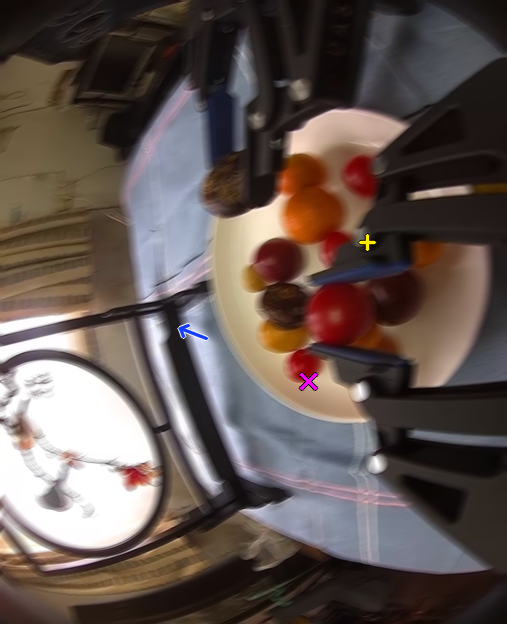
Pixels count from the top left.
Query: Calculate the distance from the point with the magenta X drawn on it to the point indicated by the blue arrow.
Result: Around 21.2 centimetres.
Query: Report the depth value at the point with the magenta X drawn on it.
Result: Roughly 21.1 centimetres.
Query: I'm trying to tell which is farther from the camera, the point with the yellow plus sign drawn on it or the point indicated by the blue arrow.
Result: My answer is the point indicated by the blue arrow.
